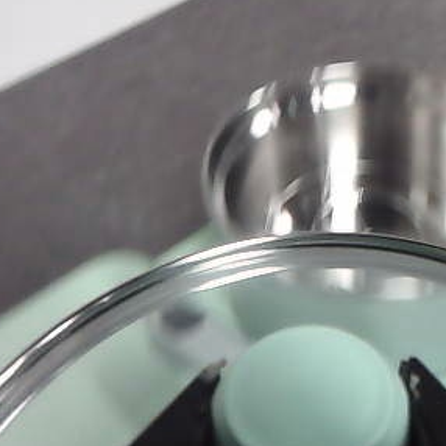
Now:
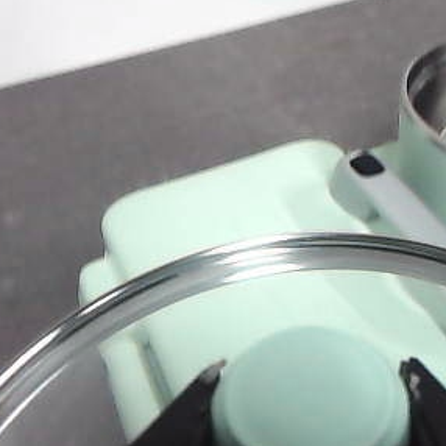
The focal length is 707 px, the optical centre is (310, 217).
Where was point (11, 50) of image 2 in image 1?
out of view
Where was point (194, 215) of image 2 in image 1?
out of view
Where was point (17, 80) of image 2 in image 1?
out of view
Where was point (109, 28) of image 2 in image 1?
out of view
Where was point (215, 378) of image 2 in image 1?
on the gripper
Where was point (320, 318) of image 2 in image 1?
out of view
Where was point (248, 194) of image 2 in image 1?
hidden
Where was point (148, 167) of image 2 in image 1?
out of view
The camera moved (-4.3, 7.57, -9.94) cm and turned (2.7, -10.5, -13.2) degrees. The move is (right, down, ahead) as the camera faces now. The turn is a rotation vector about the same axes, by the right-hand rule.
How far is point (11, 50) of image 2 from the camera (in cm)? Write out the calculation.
In image 1: out of view, so can't triangulate
Estimated depth: about 67.5 cm
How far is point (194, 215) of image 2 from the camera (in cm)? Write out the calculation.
In image 1: out of view, so can't triangulate
Estimated depth: about 42.2 cm
